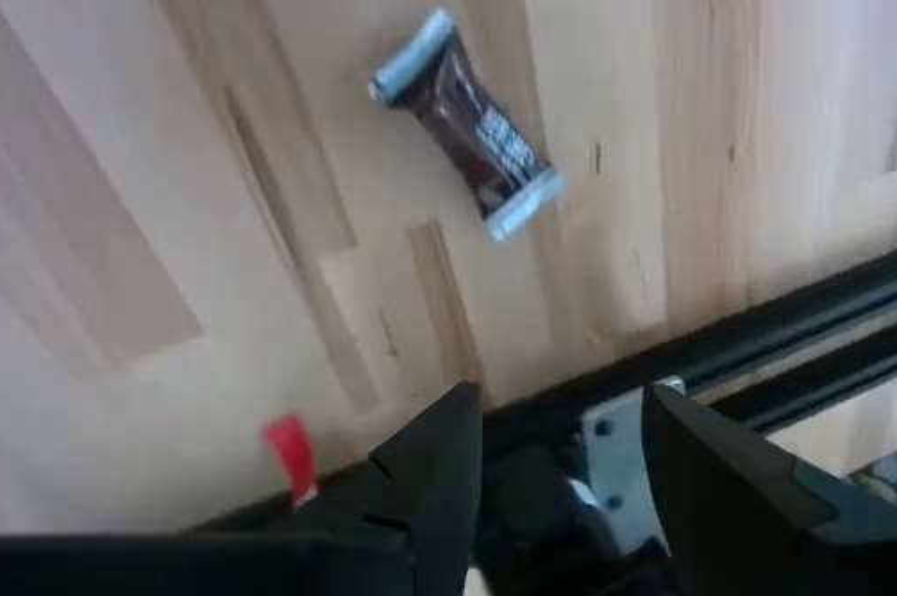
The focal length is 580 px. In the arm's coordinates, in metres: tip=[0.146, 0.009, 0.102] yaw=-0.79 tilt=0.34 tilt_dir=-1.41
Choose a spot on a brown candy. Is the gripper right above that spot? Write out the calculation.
Brown candy: pixel (467, 129)
Spot straight below the gripper: (460, 203)
Gap right in the image ≈ 0.001 m
Gap up in the image ≈ 0.029 m
Image right, in the arm's axes = (cos(yaw), sin(yaw)) = (cos(-0.79), sin(-0.79)) = (0.704, -0.710)
Image up, in the arm's axes = (-sin(yaw), cos(yaw)) = (0.710, 0.704)
Move = gap right × image right + gap up × image up = 0.001 × (0.704, -0.710) + 0.029 × (0.710, 0.704) = (0.021, 0.020) m
Target = tip + move = (0.146, 0.009) + (0.021, 0.020) = (0.167, 0.029) m
Length of the move = √(0.021² + 0.020²) = 0.029 m
Lined up (within 0.02 m)? 0.029 ≥ 0.02, so no
